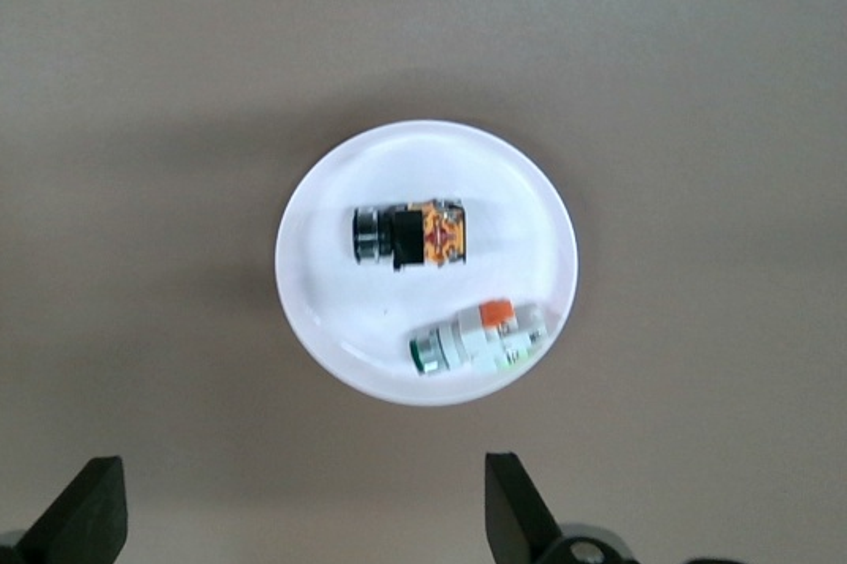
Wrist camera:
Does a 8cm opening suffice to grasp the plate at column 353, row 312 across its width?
no
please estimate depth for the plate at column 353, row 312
approximately 41.1cm
